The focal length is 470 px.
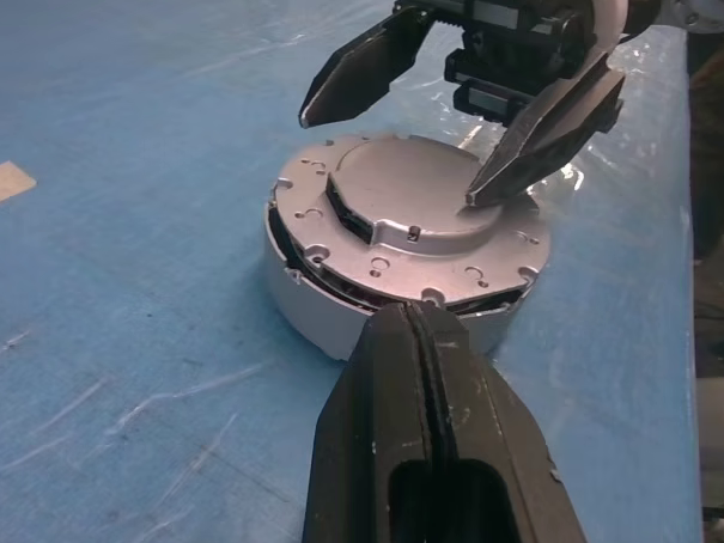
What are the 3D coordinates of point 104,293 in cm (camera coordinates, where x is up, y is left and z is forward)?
(-0.8, 9.0, 16.1)

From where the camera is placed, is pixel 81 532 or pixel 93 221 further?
pixel 93 221

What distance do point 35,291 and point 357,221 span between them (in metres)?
0.12

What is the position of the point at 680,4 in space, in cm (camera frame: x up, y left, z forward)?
(12.5, -14.8, 21.8)

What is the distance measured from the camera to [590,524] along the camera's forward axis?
12.9 centimetres

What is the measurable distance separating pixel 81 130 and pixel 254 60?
142mm

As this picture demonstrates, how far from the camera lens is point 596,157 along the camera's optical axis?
0.976ft

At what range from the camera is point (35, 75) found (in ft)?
0.90

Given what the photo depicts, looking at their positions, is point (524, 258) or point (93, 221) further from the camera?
point (93, 221)

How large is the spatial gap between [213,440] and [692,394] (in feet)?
0.55

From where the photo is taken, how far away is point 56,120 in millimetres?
240

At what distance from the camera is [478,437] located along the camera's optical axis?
62 millimetres

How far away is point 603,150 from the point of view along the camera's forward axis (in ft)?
1.00

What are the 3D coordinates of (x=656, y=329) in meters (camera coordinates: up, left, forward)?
(-0.024, -0.121, 0.191)

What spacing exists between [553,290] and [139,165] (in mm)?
197

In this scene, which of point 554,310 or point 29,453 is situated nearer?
point 29,453

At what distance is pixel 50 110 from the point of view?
0.25 m

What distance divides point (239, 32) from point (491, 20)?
0.867 ft

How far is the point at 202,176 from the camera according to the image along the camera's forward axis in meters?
0.22

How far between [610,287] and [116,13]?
0.41m

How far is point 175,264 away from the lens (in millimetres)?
176

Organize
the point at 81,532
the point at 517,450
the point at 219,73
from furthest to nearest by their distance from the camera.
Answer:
the point at 219,73, the point at 81,532, the point at 517,450

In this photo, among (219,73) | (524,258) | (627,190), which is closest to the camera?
(524,258)
